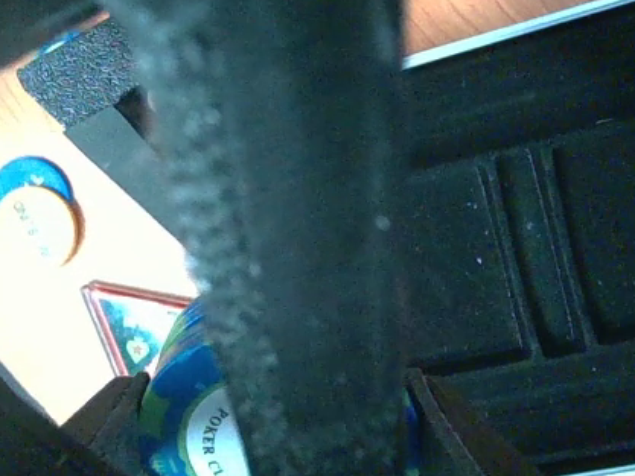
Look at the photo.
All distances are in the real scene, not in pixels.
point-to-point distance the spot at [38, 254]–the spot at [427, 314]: 21 cm
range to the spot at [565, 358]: 29 cm
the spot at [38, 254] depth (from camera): 32 cm
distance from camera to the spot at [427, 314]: 30 cm
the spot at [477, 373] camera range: 30 cm
